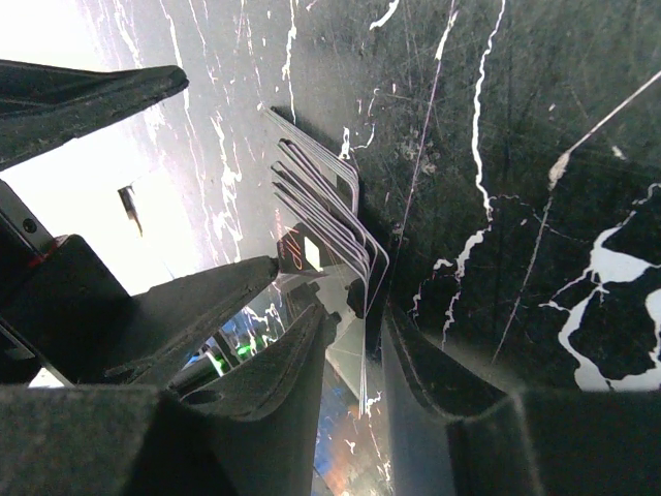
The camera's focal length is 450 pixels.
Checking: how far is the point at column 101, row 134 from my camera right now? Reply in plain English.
Somewhere near 59.5 centimetres.

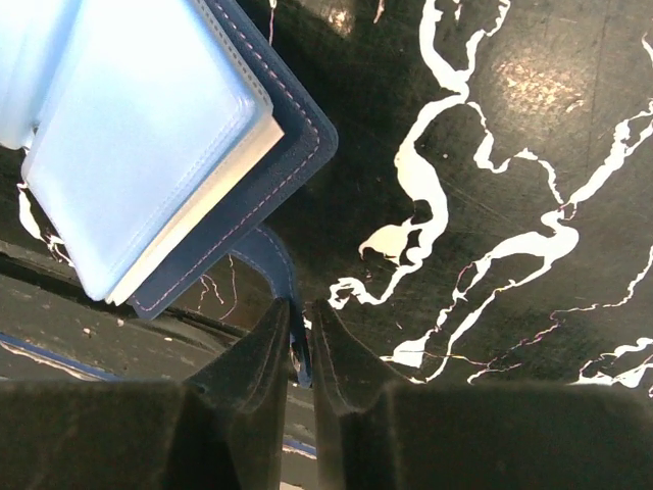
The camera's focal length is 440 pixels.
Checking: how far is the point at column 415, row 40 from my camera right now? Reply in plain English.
Somewhere near 11.6 centimetres.

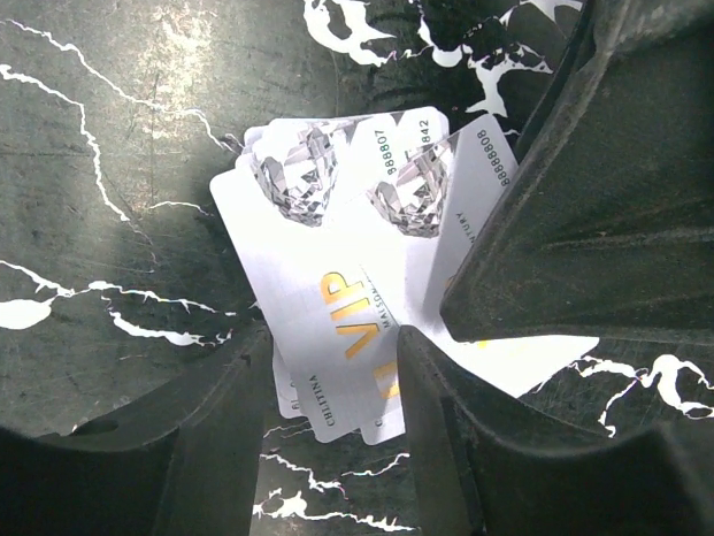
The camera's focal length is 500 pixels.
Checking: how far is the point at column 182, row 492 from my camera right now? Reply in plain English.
Somewhere near 6.5 centimetres.

